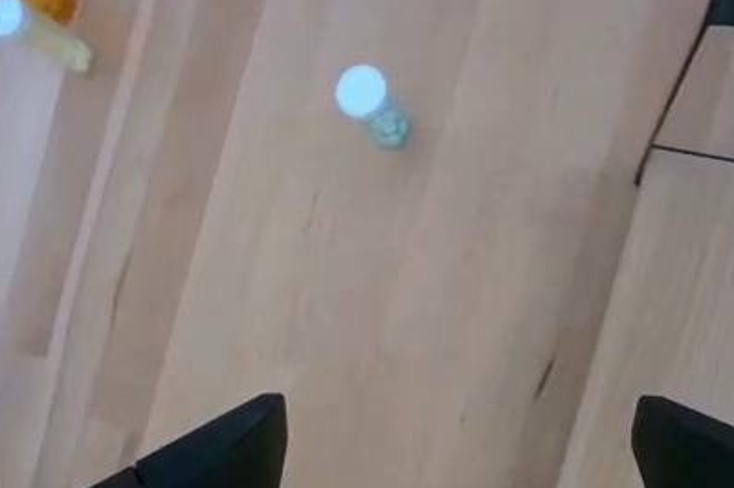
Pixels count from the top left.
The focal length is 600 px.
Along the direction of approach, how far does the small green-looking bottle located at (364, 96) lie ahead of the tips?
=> 22.8 cm
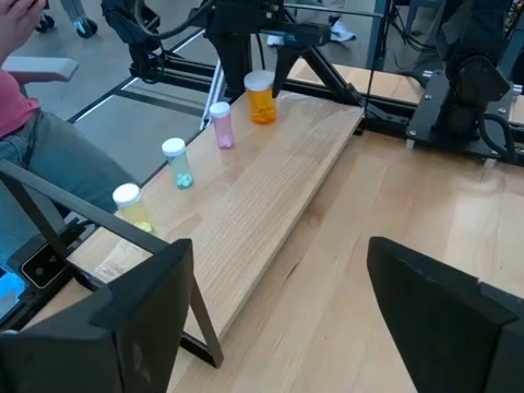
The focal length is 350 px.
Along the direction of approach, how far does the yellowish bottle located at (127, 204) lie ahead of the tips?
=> 23.4 cm
